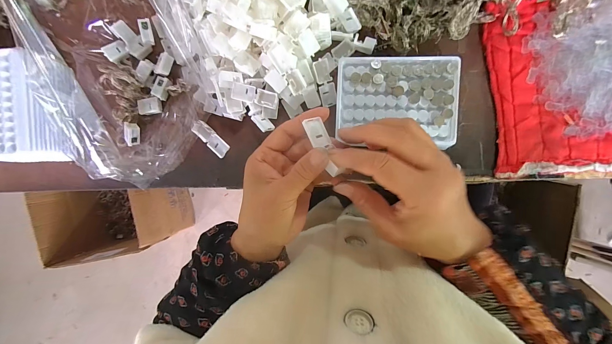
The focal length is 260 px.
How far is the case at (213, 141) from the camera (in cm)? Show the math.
Endpoints: (194, 122), (226, 154)
Real span ≈ 5.9 cm
Span in the image = sqrt((226 - 194)^2 + (154 - 122)^2) = 45 px
Depth = focal length * real span / span in the image = 260 * 5.9 / 45 = 34.1 cm
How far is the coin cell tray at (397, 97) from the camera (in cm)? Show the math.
Endpoints: (336, 103), (458, 103)
Real span ≈ 13.9 cm
Span in the image = 458 - 336 = 122 px
Depth = focal length * real span / span in the image = 260 * 13.9 / 122 = 29.6 cm
